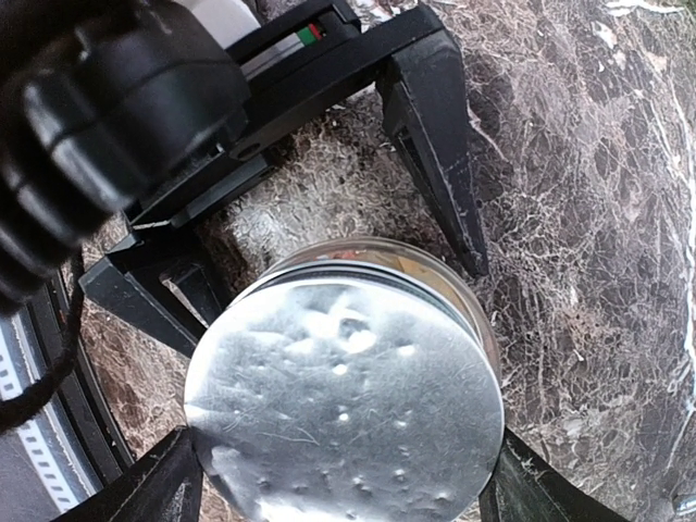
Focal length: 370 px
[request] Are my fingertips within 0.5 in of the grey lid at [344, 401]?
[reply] no
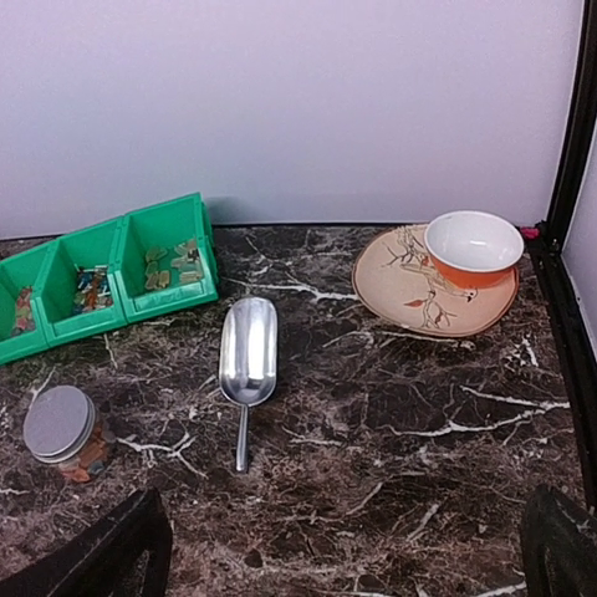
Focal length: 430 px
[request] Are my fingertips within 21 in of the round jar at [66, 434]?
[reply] yes
